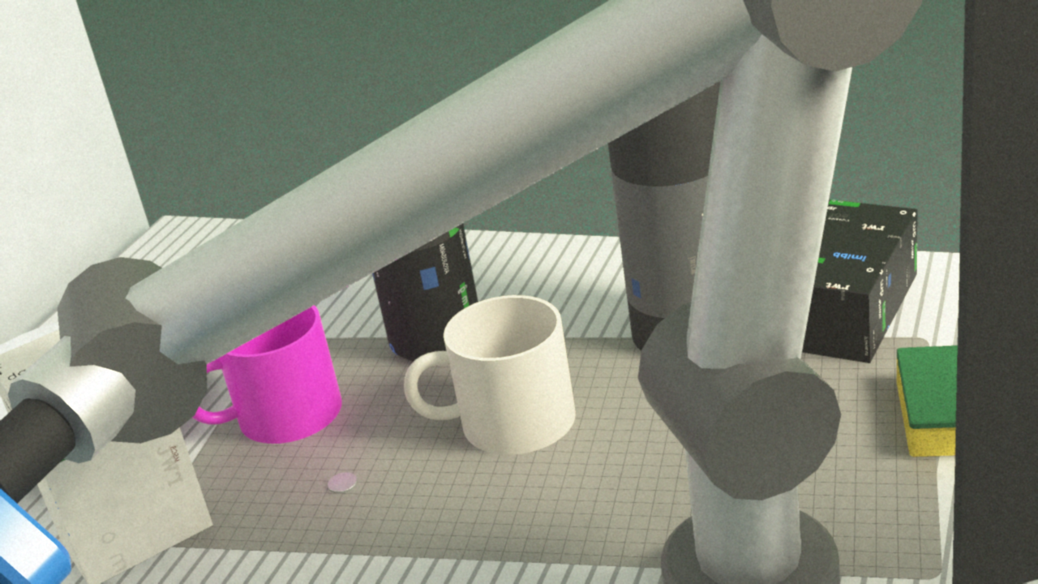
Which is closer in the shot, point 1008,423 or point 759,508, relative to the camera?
point 1008,423

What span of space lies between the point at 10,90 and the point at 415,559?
650 millimetres

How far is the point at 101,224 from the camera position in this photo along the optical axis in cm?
140.2

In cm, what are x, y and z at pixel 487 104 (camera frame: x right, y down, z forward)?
(-1.6, -9.6, 69.4)

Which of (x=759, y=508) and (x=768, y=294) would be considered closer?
(x=768, y=294)

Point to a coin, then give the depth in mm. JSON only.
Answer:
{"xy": [342, 483], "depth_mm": 999}

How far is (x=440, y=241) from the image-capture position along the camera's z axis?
1068 millimetres

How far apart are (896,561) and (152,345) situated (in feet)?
1.55

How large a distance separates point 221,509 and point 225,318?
0.27 metres

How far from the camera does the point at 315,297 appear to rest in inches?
30.22

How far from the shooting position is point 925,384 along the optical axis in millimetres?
950

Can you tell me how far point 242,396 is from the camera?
1041mm

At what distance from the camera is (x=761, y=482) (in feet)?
2.43

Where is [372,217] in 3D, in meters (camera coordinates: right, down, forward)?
(-0.078, -0.040, 0.726)

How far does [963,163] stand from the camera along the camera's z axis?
22.54 inches

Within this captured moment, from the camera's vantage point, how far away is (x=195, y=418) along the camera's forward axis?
1.05 m

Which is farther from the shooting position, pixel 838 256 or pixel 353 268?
pixel 838 256

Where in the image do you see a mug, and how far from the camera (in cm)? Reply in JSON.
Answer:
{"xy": [503, 388], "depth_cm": 97.0}

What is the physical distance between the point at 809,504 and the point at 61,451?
0.48 meters
